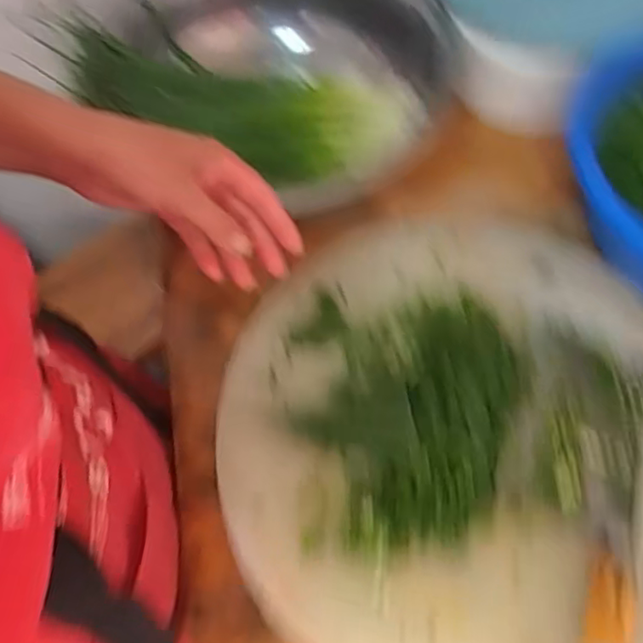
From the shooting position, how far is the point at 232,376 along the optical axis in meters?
0.557

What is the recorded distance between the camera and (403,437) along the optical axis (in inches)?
19.98

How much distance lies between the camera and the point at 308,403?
0.535m

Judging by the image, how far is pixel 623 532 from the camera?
442 mm

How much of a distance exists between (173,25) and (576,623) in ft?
2.399

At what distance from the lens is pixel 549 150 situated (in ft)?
2.270

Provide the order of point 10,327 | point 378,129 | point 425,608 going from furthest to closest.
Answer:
point 378,129 > point 425,608 > point 10,327

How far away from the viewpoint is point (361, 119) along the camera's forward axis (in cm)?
66.9

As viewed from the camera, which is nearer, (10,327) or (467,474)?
(10,327)

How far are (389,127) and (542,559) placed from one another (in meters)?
0.461

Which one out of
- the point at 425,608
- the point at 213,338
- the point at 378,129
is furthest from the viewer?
the point at 378,129

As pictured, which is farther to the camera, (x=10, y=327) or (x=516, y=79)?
(x=516, y=79)

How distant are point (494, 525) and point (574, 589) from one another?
0.216 ft

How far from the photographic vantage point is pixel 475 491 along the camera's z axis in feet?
1.586

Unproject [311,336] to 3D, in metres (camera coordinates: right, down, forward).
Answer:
(-0.010, 0.012, 0.562)

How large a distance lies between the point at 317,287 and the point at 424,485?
0.203 m

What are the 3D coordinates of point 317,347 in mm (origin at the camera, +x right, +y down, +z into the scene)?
(-4, 22, 560)

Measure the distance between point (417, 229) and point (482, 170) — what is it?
0.164m

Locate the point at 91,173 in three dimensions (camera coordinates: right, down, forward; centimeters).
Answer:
(-12.9, -8.4, 33.0)

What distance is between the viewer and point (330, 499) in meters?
0.492

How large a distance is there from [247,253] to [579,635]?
33.8cm

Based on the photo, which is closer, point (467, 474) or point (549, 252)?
point (467, 474)

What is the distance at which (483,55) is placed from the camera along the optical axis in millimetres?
682
